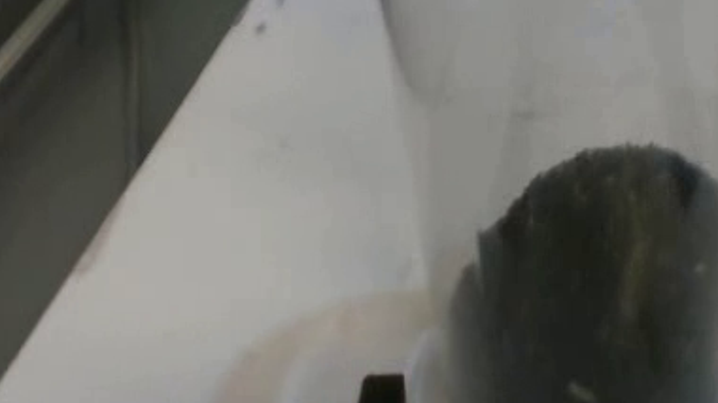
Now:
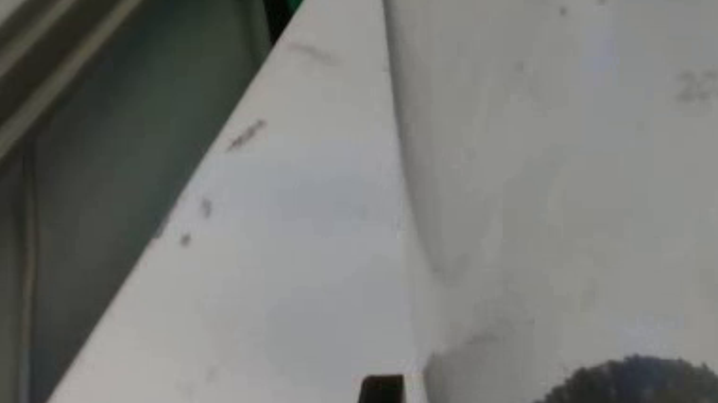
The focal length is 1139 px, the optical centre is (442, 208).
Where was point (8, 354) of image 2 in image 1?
[118, 147]
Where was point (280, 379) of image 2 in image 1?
[341, 153]
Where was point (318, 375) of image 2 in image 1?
[375, 150]
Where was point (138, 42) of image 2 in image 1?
out of view
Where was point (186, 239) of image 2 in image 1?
[260, 28]
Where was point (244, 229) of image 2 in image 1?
[314, 20]
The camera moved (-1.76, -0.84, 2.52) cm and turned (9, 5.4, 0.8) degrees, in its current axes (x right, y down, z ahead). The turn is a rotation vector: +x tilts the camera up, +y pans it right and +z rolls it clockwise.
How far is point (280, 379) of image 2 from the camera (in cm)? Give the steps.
In image 1: (341, 153)
Lens distortion: small
Corrected for the turn = (341, 153) rotated by (-9, -5.4, -0.8) degrees = (231, 335)
Disparity in x = 231 − 280 = -49 px
Pixels from centre = 231 − 442 = -211 px
Depth = (focal length × move right − pixels from centre × move ahead) ÷ disparity = (1139 × (-1.76) − (-211) × 2.52) ÷ (-49) = (-2004.64 − (-531.72)) ÷ (-49) = -1472.92 ÷ (-49) = 30.1 cm
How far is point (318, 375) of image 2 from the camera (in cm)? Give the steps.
In image 1: (375, 150)
Lens distortion: small
Corrected for the turn = (375, 150) rotated by (-9, -5.4, -0.8) degrees = (266, 332)
Disparity in x = 266 − 318 = -52 px
Pixels from centre = 266 − 442 = -176 px
Depth = (focal length × move right − pixels from centre × move ahead) ÷ disparity = (1139 × (-1.76) − (-176) × 2.52) ÷ (-52) = (-2004.64 − (-443.52)) ÷ (-52) = -1561.12 ÷ (-52) = 30.0 cm
